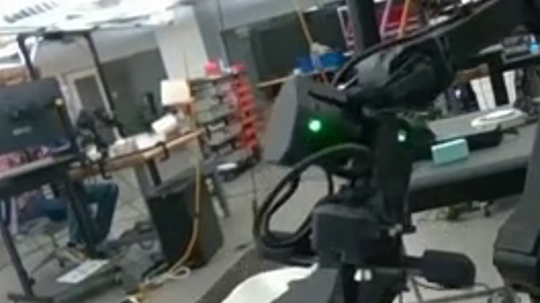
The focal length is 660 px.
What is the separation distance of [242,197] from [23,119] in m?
1.67

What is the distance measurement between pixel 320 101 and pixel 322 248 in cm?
12.4

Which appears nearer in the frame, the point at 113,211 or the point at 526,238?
the point at 526,238

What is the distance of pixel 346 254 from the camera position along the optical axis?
0.51 m

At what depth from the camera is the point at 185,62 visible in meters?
5.67

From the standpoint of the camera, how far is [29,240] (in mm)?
5618

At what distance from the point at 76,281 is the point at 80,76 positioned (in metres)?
1.81

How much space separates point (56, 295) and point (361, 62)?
429.0cm

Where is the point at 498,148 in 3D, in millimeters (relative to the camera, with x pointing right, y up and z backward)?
(400, 6, -1119)

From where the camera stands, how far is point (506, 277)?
65.9 centimetres

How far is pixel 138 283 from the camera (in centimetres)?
441.9

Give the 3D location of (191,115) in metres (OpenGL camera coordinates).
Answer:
(-0.574, 0.270, -5.335)

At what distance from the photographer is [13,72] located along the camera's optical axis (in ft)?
19.15

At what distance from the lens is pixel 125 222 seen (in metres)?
5.39

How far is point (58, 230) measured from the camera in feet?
17.75

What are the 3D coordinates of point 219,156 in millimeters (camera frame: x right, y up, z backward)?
(-368, -45, -5429)

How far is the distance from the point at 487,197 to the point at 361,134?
1.860ft

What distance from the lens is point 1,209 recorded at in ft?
15.32

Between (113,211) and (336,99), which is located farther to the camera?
(113,211)

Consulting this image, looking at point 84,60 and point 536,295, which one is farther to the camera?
point 84,60

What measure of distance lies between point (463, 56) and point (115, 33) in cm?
541.1
